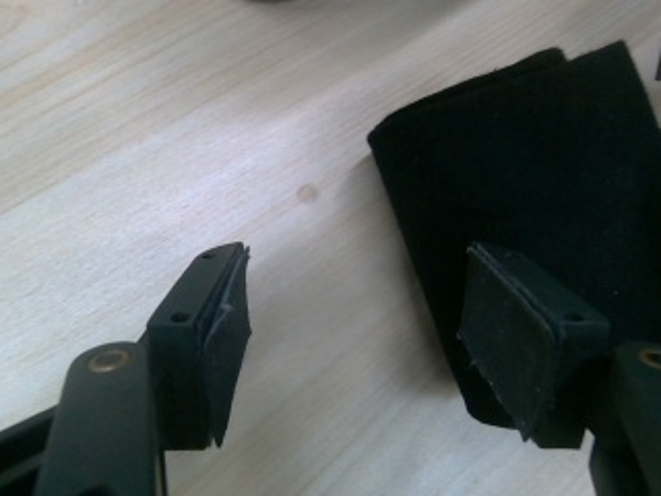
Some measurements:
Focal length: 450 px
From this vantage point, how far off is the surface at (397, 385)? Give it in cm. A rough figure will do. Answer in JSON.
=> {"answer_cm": 13}
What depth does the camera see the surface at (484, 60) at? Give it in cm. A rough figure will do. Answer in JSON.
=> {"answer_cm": 16}
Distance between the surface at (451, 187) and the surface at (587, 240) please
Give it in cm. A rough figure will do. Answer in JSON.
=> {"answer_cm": 3}
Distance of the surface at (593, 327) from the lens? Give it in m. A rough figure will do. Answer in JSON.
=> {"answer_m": 0.07}
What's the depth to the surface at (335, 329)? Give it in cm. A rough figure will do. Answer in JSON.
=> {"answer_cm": 13}
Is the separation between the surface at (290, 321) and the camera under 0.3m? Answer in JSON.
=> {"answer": true}
